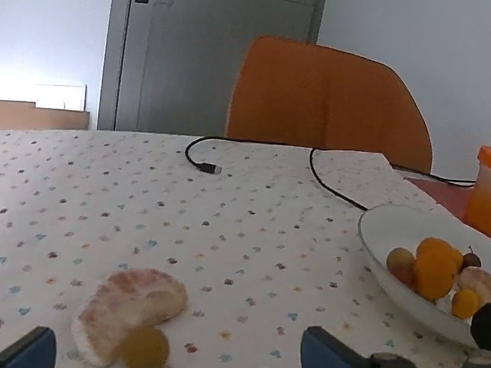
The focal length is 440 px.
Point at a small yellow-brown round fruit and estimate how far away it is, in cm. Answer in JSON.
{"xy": [144, 349], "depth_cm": 22.2}
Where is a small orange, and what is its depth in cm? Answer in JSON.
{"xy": [434, 270], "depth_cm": 31.3}
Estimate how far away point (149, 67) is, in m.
1.66
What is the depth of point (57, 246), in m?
0.32
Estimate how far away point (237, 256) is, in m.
0.35
